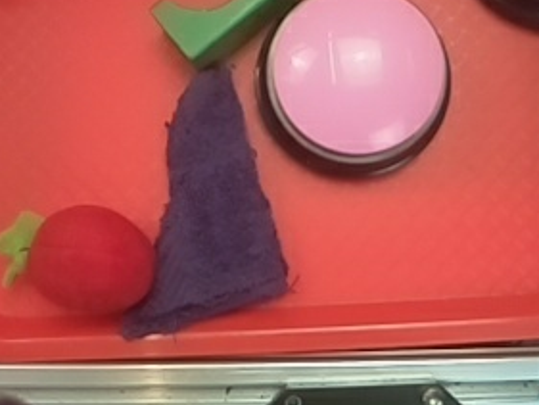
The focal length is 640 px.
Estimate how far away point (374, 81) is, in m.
0.256
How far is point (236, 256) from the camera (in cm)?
27.0
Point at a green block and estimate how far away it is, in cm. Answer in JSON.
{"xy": [236, 23], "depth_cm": 25.6}
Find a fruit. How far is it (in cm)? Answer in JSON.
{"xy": [89, 258], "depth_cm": 24.2}
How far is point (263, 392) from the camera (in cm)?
27.3
